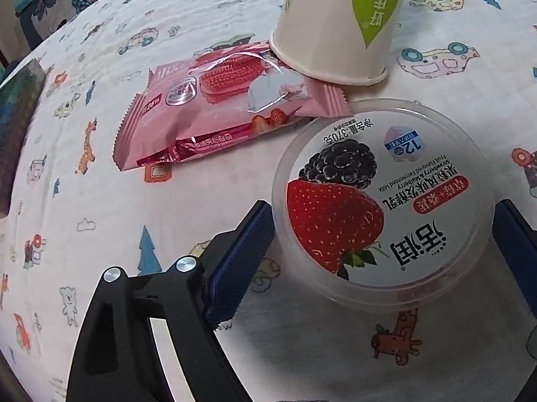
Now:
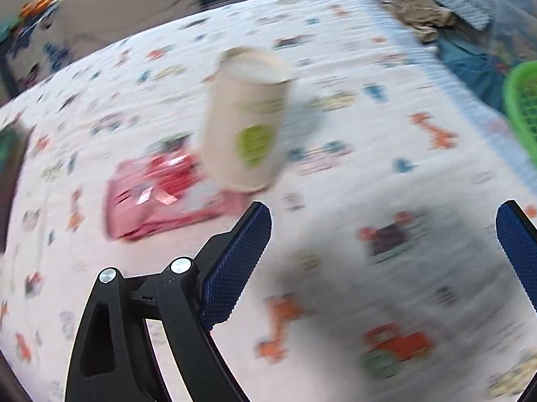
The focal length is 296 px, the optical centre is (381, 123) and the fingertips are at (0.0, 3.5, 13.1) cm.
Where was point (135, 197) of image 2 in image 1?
[167, 105]
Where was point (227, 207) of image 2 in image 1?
[320, 108]
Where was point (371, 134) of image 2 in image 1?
[496, 40]
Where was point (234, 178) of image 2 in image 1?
[338, 66]
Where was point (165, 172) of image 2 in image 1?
[221, 64]
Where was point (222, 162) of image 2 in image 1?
[322, 39]
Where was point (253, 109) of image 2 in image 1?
out of view
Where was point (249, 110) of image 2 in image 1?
out of view
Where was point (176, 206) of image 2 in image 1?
[235, 108]
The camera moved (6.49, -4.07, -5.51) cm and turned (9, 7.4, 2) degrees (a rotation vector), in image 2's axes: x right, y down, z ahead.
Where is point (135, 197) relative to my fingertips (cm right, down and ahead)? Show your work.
Match in image 1: (167, 105)
Lens distortion: too large to triangulate
Estimated depth ≈ 15.4 cm
Right of the camera ≈ -17.8 cm
Down from the camera ≈ 5.4 cm
From the fingertips = (right, down, depth) − fingertips = (-17.8, 5.4, 15.4) − (0.0, 3.5, 13.1) = (-17.8, 1.9, 2.3) cm
Is that point where the fingertips would close? no
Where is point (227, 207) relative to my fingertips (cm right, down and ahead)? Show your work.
Match in image 1: (320, 108)
Lens distortion: too large to triangulate
Estimated depth ≈ 17.7 cm
Right of the camera ≈ -10.5 cm
Down from the camera ≈ 5.8 cm
From the fingertips = (right, down, depth) − fingertips = (-10.5, 5.8, 17.7) − (0.0, 3.5, 13.1) = (-10.5, 2.3, 4.6) cm
Is that point where the fingertips would close? no
